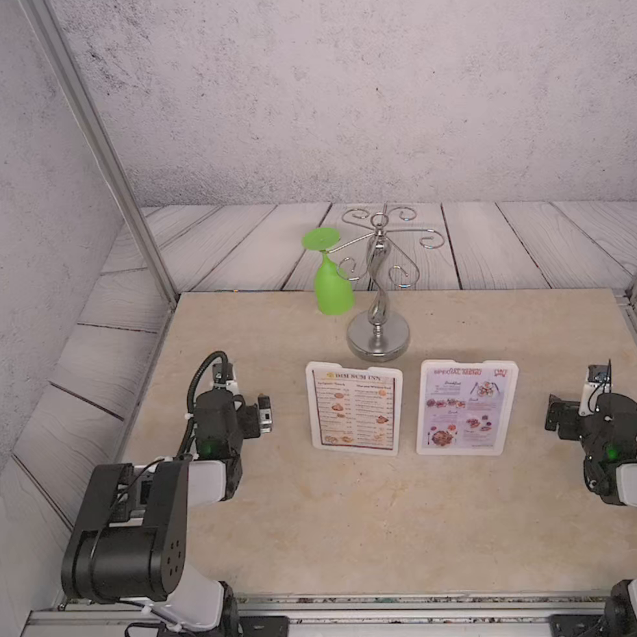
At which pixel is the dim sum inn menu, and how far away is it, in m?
(353, 410), 0.885 m
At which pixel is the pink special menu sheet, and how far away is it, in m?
(465, 408), 0.889 m
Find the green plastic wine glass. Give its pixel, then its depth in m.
(334, 295), 1.019 m
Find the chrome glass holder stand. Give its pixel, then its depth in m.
(380, 335), 1.143 m
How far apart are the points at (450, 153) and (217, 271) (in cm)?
63.2
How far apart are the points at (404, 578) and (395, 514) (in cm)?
10.8
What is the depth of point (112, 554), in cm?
45.2
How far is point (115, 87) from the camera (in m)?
0.892
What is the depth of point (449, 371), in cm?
84.5
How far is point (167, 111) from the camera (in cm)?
92.4
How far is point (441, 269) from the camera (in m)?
1.218
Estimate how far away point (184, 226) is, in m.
1.125
